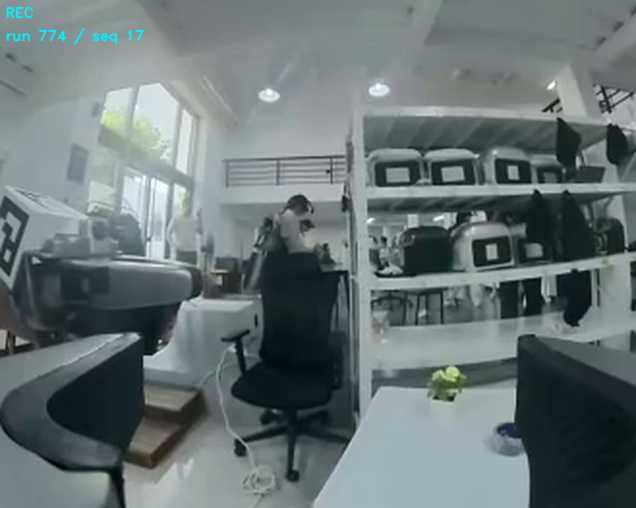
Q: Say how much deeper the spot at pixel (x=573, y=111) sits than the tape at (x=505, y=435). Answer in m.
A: 1.16 metres.
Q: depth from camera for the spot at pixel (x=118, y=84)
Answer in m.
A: 1.99 metres.
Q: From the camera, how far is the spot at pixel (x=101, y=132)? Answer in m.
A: 3.13 metres.
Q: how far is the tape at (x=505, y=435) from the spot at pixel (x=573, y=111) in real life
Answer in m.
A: 2.61 metres.
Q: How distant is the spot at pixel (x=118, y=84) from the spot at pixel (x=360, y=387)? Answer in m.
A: 2.88 metres.
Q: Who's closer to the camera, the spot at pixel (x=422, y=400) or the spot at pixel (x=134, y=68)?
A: The spot at pixel (x=422, y=400).
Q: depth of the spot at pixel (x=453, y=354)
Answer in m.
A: 1.31 metres.
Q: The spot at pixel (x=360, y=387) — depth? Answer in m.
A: 1.30 metres.
